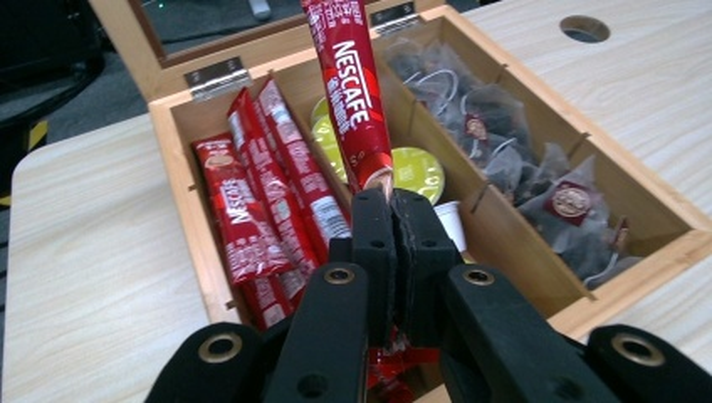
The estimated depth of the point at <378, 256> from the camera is 80 mm.
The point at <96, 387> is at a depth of 207 mm.
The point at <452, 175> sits 216 mm from the camera.
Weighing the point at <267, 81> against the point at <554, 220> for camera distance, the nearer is the point at <554, 220>.
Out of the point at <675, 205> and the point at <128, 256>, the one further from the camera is the point at <128, 256>.
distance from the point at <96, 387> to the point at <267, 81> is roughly 210 mm
